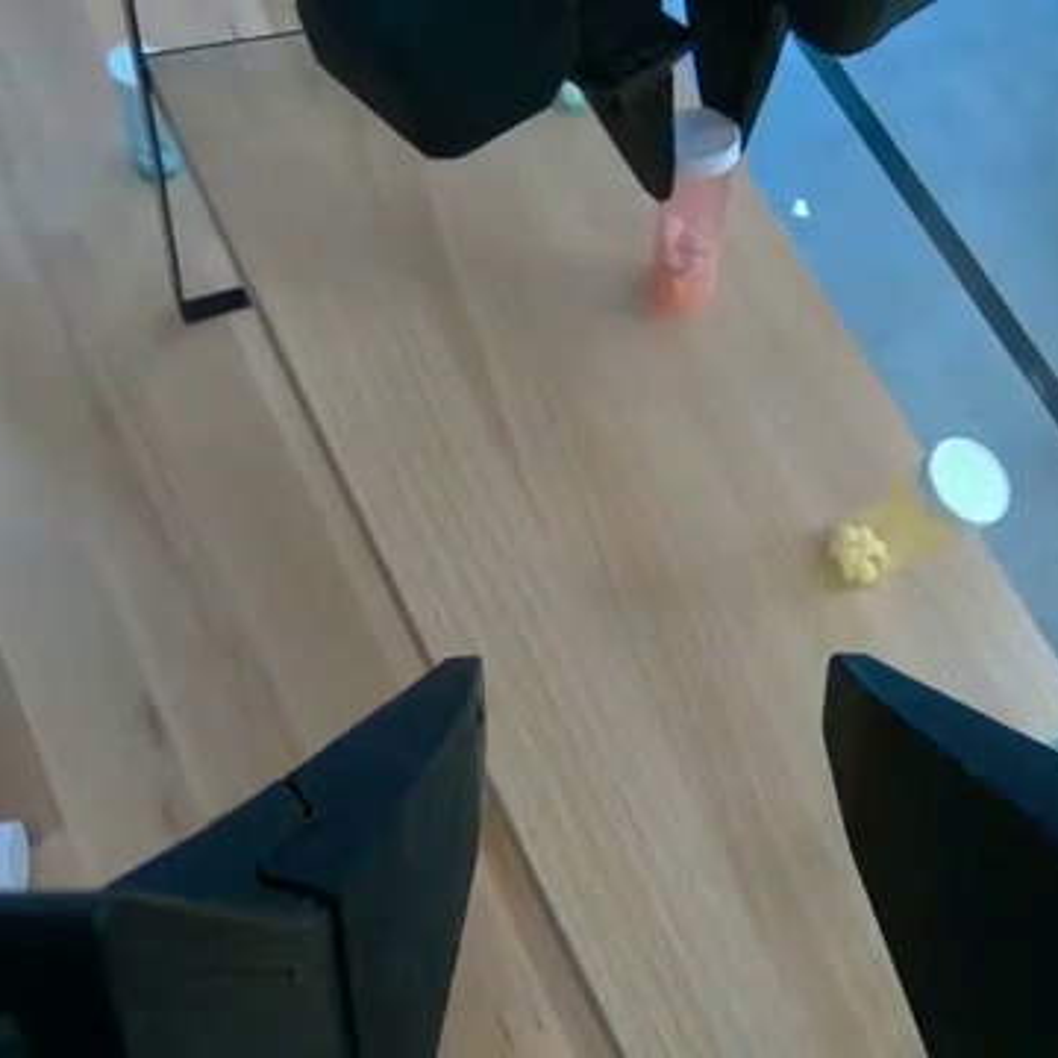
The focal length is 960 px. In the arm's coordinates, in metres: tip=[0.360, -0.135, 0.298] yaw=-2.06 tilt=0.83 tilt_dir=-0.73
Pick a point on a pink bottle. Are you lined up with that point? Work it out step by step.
Pink bottle: at (683, 251)
Spot straight below the gripper: (409, 893)
Error right in the image ≈ 0.060 m
Error up in the image ≈ 0.190 m
Image right, in the arm's axes = (cos(yaw), sin(yaw)) = (cos(-2.06), sin(-2.06)) = (-0.470, -0.883)
Image up, in the arm's axes = (-sin(yaw), cos(yaw)) = (0.883, -0.470)
Move = error right × image right + error up × image up = 0.060 × (-0.470, -0.883) + 0.190 × (0.883, -0.470) = (0.140, -0.142) m
New position = tip + move = (0.360, -0.135) + (0.140, -0.142) = (0.500, -0.277) m
Distance to move = √(0.140² + (-0.142)²) = 0.199 m
Lined up (within 0.02 m)? 0.199 ≥ 0.02, so no
